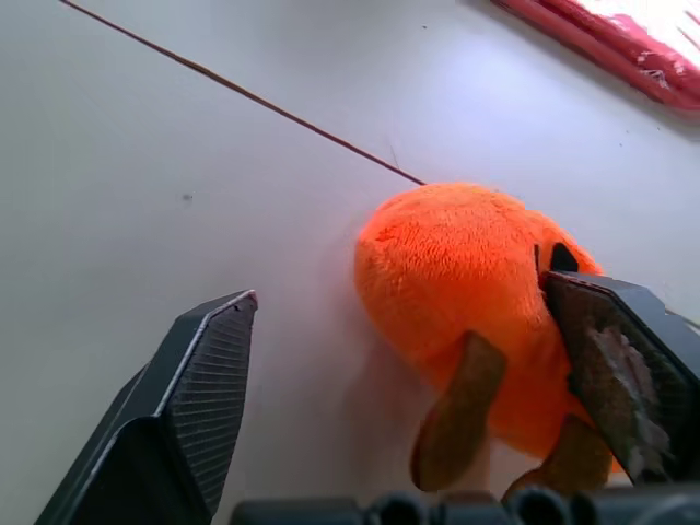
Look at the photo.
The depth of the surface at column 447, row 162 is 0.186 metres.
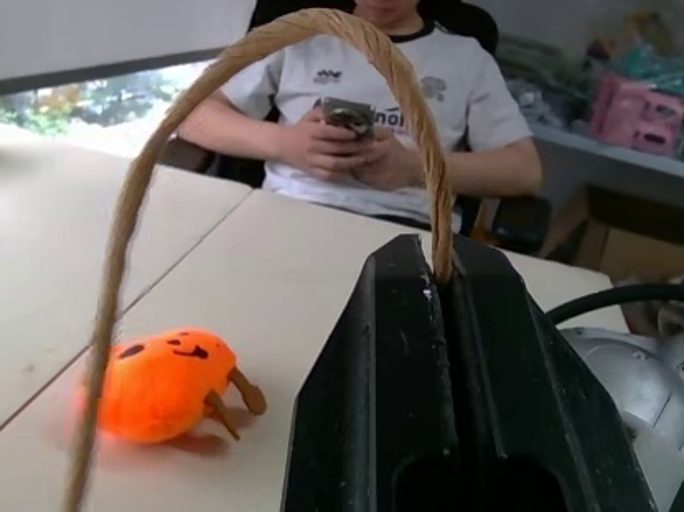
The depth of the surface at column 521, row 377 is 0.064 metres.
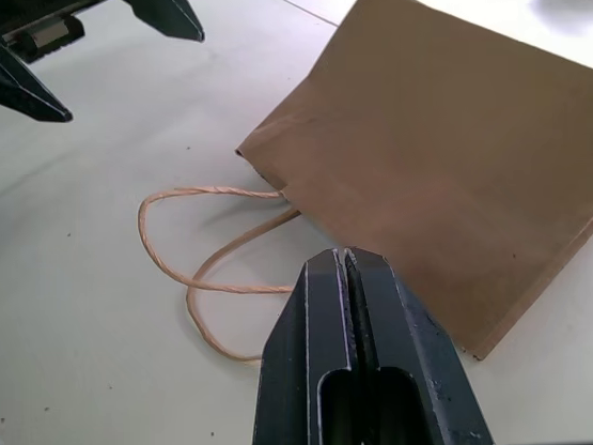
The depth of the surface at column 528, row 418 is 0.176 metres.
